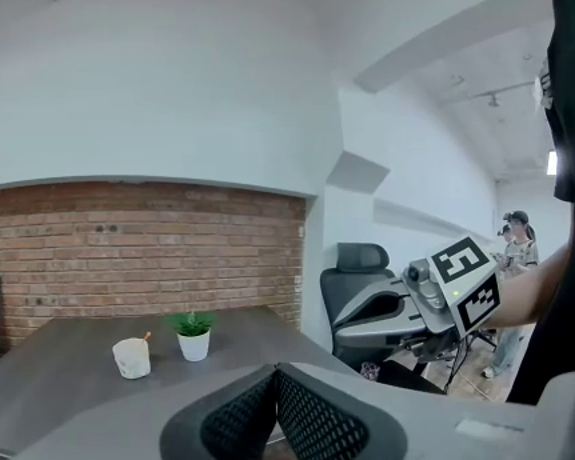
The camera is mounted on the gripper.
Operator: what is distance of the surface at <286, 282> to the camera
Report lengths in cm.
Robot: Around 119.8 cm.
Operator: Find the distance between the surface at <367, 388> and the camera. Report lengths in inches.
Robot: The depth is 2.5 in.
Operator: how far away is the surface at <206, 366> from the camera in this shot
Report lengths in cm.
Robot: It's about 50.3 cm away.
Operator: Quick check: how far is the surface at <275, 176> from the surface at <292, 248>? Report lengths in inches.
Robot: Close to 17.6 in.
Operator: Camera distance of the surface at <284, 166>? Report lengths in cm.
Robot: Depth: 107.0 cm.
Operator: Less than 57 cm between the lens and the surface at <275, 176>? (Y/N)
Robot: N
